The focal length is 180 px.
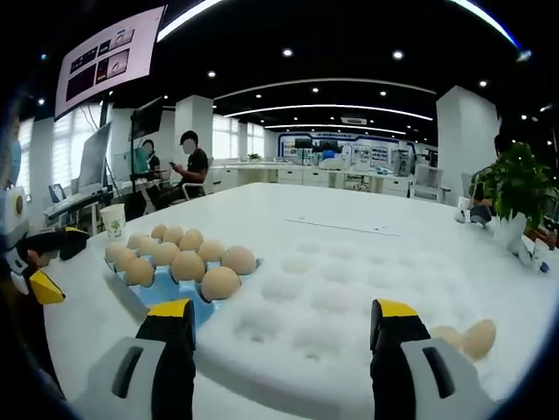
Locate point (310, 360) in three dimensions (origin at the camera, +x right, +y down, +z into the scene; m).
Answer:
(0.020, 0.101, 0.100)

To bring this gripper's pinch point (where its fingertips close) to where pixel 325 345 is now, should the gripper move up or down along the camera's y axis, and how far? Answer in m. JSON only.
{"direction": "down", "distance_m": 0.042}

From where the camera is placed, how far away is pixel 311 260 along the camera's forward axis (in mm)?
233

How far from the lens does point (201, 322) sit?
0.129 meters

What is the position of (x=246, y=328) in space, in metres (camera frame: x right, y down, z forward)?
(-0.029, 0.090, 0.128)

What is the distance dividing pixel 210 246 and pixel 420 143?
7.072 metres

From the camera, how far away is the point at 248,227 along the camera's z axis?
0.430 m

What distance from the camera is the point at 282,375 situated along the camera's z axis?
0.294ft

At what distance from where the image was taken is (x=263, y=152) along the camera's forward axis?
615.5cm

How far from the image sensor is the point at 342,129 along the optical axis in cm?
531.3

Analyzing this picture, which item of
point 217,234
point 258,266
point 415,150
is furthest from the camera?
point 415,150

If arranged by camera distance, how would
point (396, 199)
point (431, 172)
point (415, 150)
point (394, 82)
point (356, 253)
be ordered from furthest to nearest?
point (415, 150) > point (394, 82) > point (431, 172) > point (396, 199) > point (356, 253)

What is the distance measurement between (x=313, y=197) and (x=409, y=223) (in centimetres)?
40.6

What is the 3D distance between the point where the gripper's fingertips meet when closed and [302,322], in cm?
3.5

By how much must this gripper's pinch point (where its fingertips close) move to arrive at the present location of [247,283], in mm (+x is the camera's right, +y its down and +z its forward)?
(-48, 15, 55)

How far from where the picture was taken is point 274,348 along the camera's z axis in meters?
0.111

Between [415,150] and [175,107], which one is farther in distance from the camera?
[415,150]

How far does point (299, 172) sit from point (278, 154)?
3.697 metres

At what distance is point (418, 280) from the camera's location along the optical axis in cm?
17.7

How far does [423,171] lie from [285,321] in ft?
10.244

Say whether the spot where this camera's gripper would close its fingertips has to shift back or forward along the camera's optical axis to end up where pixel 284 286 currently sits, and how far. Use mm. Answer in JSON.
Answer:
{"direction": "forward", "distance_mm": 56}

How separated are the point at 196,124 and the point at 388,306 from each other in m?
4.740

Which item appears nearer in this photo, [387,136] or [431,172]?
[431,172]

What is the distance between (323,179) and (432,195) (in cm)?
176.3

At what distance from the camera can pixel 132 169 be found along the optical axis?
4.108 ft

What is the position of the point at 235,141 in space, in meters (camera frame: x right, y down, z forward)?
(-1.606, -2.574, 5.762)
